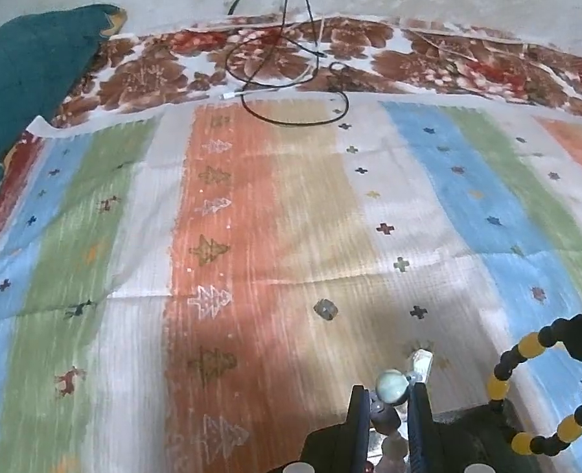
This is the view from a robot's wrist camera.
1. please estimate depth for the spot at x=376, y=205
Answer in centimeters.
45.8
2. How far does the spot at x=354, y=286 lie from the point of view of this shot? Answer in centimeters.
37.0
3. Determine whether the spot at x=334, y=437 is positioned farther from the camera than the spot at x=72, y=124. Answer yes or no.
no
